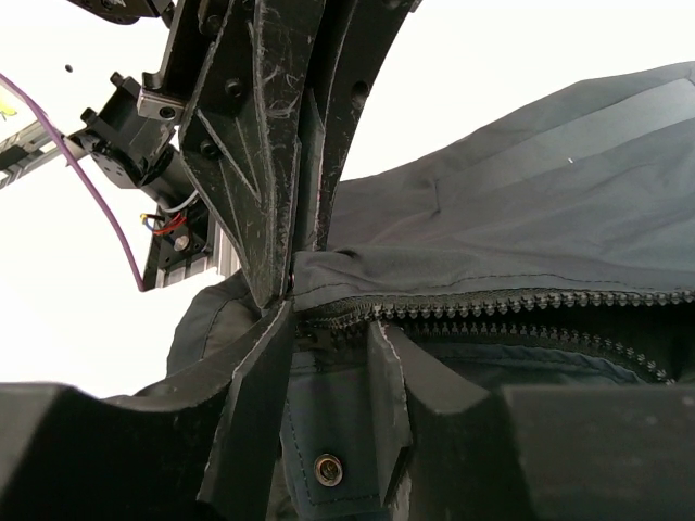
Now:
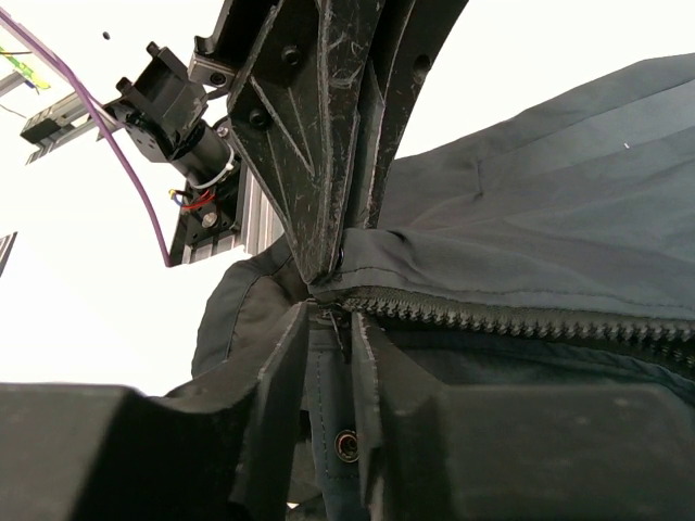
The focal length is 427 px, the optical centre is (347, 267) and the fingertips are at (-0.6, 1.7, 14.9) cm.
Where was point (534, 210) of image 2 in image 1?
[488, 225]
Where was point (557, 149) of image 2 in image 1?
[508, 165]
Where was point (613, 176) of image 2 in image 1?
[558, 189]
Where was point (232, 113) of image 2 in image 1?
[183, 144]
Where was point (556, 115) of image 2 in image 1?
[506, 134]
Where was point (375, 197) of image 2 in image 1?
[322, 219]
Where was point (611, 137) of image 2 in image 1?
[557, 153]
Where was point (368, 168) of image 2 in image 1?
[313, 193]
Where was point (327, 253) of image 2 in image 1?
[277, 277]
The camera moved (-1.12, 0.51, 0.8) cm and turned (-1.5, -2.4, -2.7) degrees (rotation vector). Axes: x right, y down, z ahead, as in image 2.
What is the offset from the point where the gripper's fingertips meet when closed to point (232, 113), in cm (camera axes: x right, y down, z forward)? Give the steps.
In image 1: (183, 144)
Lens distortion: small, but there's too little parallax to triangulate reliably
Depth ≈ 17.1 cm
Right of the camera = (x - centre x) · depth / focal length = (232 - 347) · 17.1 / 427 = -4.6 cm
Down from the camera = (y - centre y) · depth / focal length = (113 - 267) · 17.1 / 427 = -6.2 cm
From the fingertips = (right, down, depth) - fingertips = (-4.6, -6.2, 17.1) - (-0.6, 1.7, 14.9) = (-4.0, -7.9, 2.2) cm
Between the fingers? no
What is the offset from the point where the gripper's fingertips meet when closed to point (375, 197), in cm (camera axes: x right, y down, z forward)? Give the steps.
In image 1: (322, 219)
Lens distortion: small
Corrected for the turn = (322, 219) rotated by (1.5, 2.4, 2.7) degrees = (342, 207)
Disparity in x = 342 - 375 = -33 px
Pixels from centre = 342 - 347 = -5 px
Depth = (focal length · move right - pixels from centre · move ahead) / disparity = (427 · (-1.12) - (-5) · 0.8) / (-33) = (-478.24 - (-4)) / (-33) = -474.24 / (-33) = 14.4 cm
Right of the camera = (x - centre x) · depth / focal length = (375 - 347) · 14.4 / 427 = 0.9 cm
Down from the camera = (y - centre y) · depth / focal length = (197 - 267) · 14.4 / 427 = -2.4 cm
From the fingertips = (right, down, depth) - fingertips = (0.9, -2.4, 14.4) - (-0.6, 1.7, 14.9) = (1.5, -4.1, -0.5) cm
Between the fingers? no
